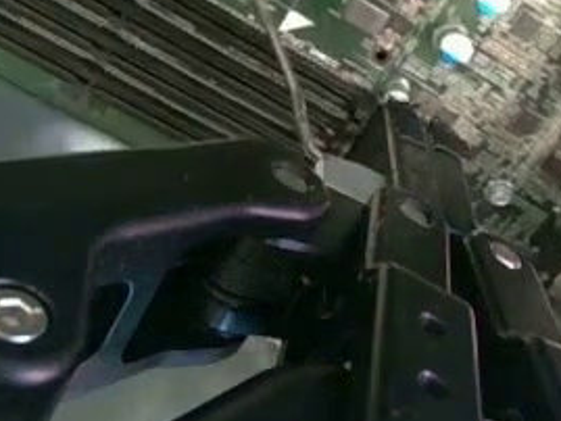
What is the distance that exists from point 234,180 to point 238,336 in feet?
0.07

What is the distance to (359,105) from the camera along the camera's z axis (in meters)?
0.21

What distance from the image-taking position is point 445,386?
0.08 metres

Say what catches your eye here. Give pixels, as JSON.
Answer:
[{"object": "thin wire locking lever", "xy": [284, 67]}]

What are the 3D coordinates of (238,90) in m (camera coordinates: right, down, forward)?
(-0.010, -0.031, 0.217)

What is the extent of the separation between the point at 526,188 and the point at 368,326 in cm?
15.2

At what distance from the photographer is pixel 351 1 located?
0.20 m

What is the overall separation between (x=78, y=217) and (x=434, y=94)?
0.14 meters

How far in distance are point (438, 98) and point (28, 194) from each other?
0.482ft

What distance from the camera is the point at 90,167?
0.10m

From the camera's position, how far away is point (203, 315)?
0.11 meters

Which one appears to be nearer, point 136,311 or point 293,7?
point 136,311

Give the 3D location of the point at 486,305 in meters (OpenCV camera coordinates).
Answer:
(0.028, 0.013, 0.109)

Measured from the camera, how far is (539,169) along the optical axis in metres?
0.22

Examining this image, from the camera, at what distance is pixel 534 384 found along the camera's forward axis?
93 millimetres

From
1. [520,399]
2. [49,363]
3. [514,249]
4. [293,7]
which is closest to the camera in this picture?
[49,363]

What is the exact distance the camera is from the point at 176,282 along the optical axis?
0.11 metres
